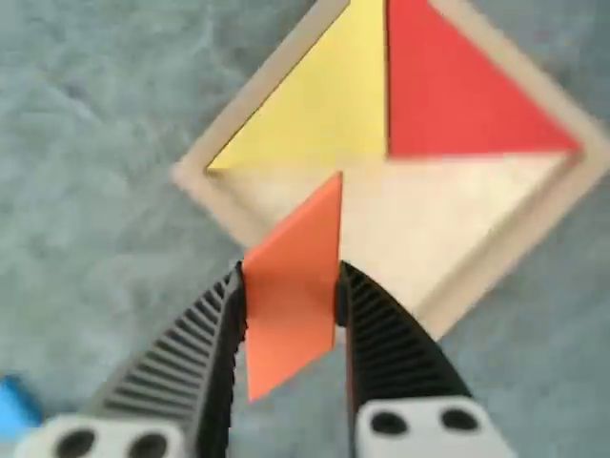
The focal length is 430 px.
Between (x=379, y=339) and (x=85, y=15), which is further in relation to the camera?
(x=85, y=15)

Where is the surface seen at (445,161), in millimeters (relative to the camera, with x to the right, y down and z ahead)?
(55, -23, 160)

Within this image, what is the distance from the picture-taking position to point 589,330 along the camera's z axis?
0.554 ft

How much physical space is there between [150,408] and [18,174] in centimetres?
13.8

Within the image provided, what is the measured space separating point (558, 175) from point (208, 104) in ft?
0.430

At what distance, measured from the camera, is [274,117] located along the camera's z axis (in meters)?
0.159

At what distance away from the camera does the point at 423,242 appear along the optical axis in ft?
0.542

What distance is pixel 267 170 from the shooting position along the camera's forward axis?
0.164 metres

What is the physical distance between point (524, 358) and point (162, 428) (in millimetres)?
152

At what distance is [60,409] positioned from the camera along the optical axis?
0.612 feet

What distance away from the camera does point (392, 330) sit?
0.099 metres

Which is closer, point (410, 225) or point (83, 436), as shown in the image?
point (83, 436)

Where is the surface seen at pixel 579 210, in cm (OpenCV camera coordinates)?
(10.6, -0.5, 16.2)

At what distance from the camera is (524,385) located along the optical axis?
0.173 metres

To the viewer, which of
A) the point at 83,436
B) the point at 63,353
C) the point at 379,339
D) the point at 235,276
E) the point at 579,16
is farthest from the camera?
the point at 63,353

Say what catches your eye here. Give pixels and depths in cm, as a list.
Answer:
- red triangle (457,95): 15.3 cm
- yellow triangle (315,114): 15.8 cm

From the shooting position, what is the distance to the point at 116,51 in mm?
166

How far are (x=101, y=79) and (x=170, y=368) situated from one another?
0.416 feet
